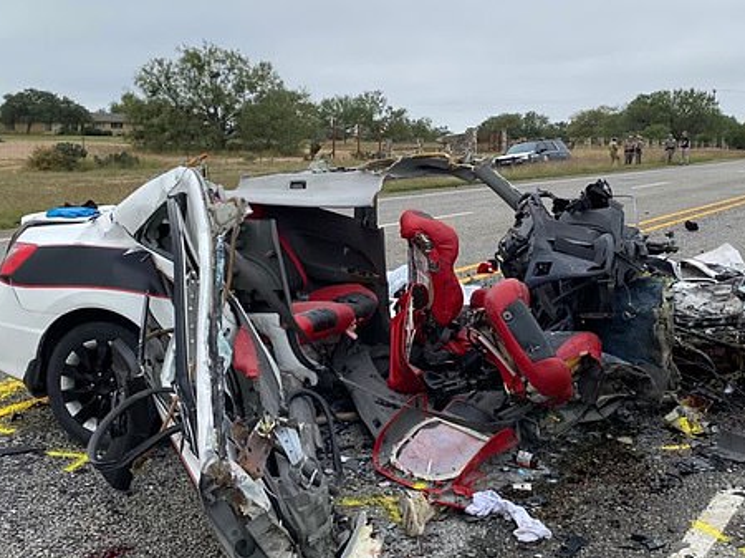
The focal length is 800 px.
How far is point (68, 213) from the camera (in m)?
4.680
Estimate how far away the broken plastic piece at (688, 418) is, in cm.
444.7
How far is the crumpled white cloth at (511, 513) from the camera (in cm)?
340.6
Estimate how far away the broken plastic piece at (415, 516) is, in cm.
331.2
